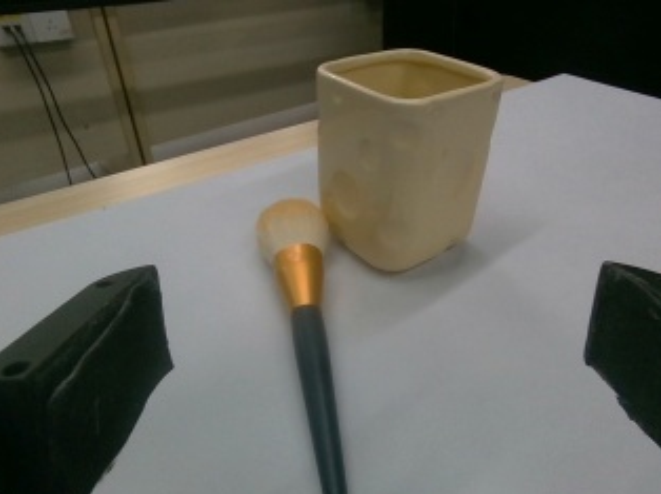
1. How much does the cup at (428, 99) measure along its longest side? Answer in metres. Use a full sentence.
The maximum extent of the cup at (428, 99) is roughly 0.135 metres.
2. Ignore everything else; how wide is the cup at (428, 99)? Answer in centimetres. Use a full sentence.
The cup at (428, 99) is approximately 9.5 centimetres in width.
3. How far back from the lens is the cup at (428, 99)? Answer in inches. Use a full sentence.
The distance from the camera to the cup at (428, 99) is 8.3 inches.
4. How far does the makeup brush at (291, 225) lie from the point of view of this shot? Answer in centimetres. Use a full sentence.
The camera is separated from the makeup brush at (291, 225) by 27.2 centimetres.
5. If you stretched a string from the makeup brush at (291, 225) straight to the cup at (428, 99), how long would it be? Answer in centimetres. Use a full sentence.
Taking depth into account, the makeup brush at (291, 225) and the cup at (428, 99) are 10.7 centimetres apart.
